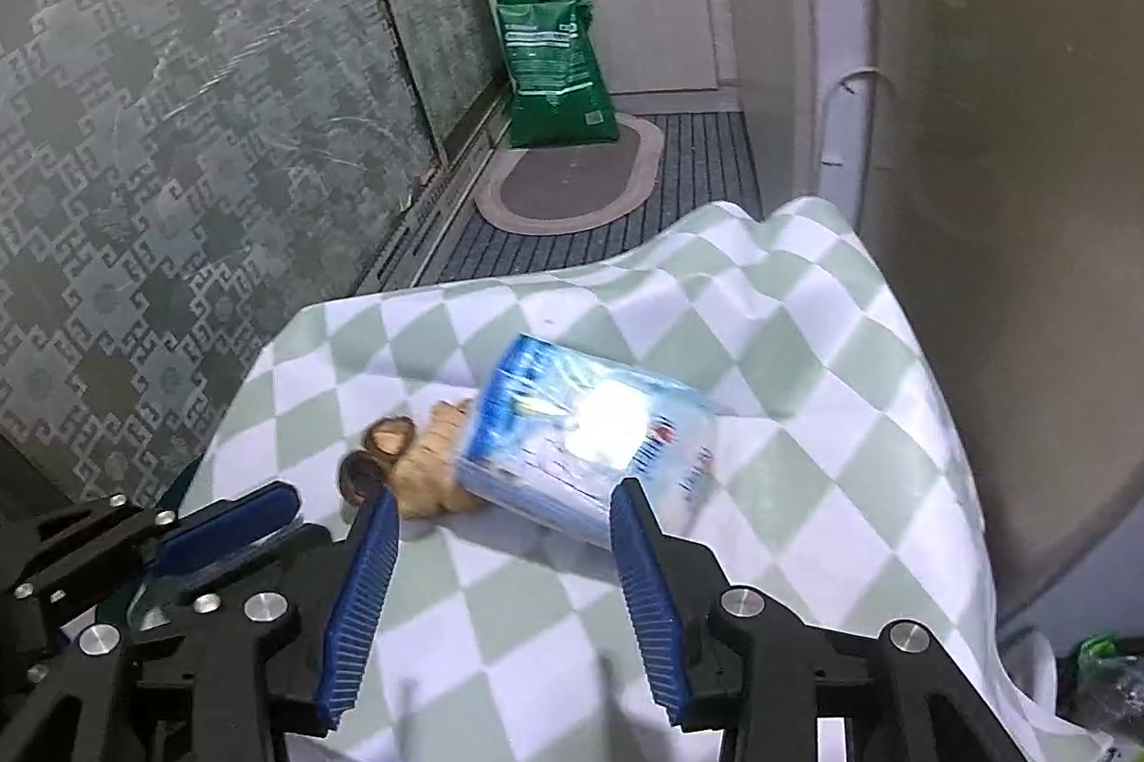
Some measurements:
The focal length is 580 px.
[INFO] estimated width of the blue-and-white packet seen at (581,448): 7 cm
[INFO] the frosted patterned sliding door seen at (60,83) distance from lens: 38 cm
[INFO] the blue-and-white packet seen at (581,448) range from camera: 17 cm
